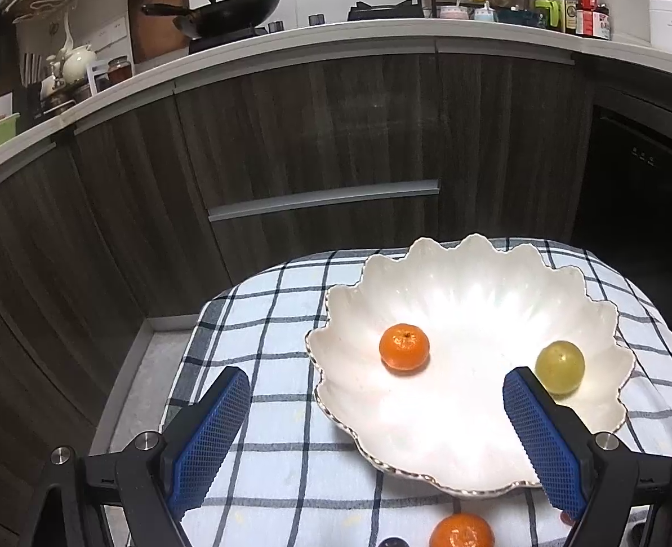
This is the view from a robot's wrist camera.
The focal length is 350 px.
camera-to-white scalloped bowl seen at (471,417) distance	26.3 centimetres
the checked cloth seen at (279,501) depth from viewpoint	23.2 centimetres
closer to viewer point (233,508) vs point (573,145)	point (233,508)
